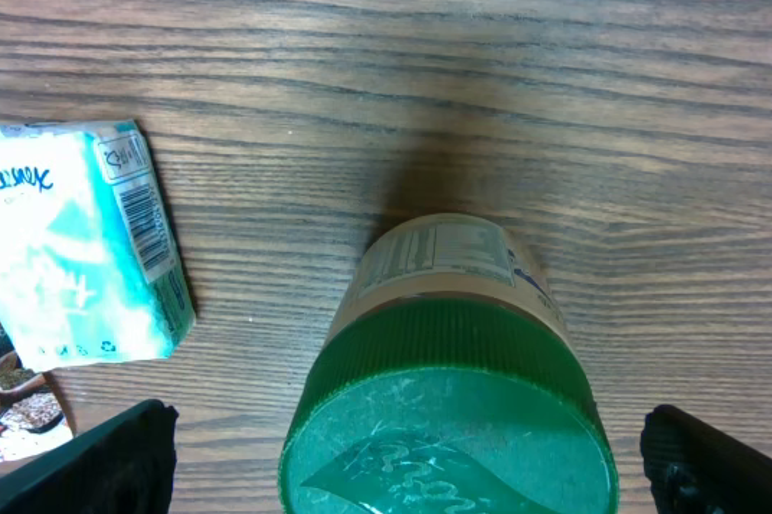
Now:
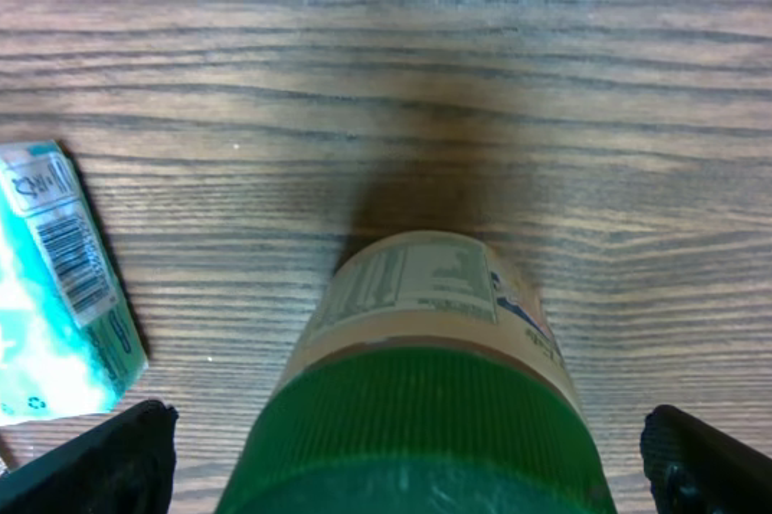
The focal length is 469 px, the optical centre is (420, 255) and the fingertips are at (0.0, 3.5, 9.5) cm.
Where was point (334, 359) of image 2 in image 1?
[387, 307]
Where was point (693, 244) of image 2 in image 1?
[680, 236]
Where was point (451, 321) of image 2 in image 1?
[479, 282]
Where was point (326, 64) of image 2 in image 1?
[373, 65]
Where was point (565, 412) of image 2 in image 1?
[568, 355]
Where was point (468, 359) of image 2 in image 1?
[495, 310]
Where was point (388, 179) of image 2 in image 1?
[419, 167]
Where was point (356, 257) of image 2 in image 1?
[389, 233]
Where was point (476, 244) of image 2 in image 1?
[494, 226]
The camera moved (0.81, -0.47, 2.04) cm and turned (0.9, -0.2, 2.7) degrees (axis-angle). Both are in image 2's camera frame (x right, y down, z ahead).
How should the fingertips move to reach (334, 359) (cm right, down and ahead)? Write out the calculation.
Same point in image 1: (387, 307)
Lens distortion: small
With the camera's turn undone = (387, 307) rotated by (-0.9, 0.2, -2.7) degrees = (391, 316)
Disparity in x = 391 - 334 = 57 px
Pixels from centre = 391 - 420 = -29 px
Depth = (focal length · move right - pixels from centre · move ahead) / disparity = (469 · 0.81 - (-29) · 2.04) / 57 = (379.89 - (-59.16)) / 57 = 439.05 / 57 = 7.7 cm
Right of the camera = (x - centre x) · depth / focal length = (334 - 420) · 7.7 / 469 = -1.4 cm
Down from the camera = (y - centre y) · depth / focal length = (359 - 255) · 7.7 / 469 = 1.7 cm
Offset = (right, down, depth) - fingertips = (-1.4, 1.7, 7.7) - (0.0, 3.5, 9.5) = (-1.4, -1.8, -1.8) cm
If I closed now, would that point be between the fingertips? no
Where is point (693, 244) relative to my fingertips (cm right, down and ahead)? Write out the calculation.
Same point in image 1: (680, 236)
Lens distortion: small
With the camera's turn undone = (680, 236) rotated by (-0.9, 0.2, -2.7) degrees = (681, 231)
Disparity in y = 231 - 244 = -13 px
Pixels from centre = 231 - 255 = -24 px
Depth = (focal length · move down - pixels from centre · move ahead) / disparity = (469 · (-0.47) - (-24) · 2.04) / (-13) = (-220.43 - (-48.96)) / (-13) = -171.47 / (-13) = 13.2 cm
Right of the camera = (x - centre x) · depth / focal length = (693 - 420) · 13.2 / 469 = 7.7 cm
Down from the camera = (y - centre y) · depth / focal length = (244 - 255) · 13.2 / 469 = -0.3 cm
Offset = (right, down, depth) - fingertips = (7.7, -0.3, 13.2) - (0.0, 3.5, 9.5) = (7.7, -3.8, 3.7) cm
If I closed now, would that point be between the fingertips? no
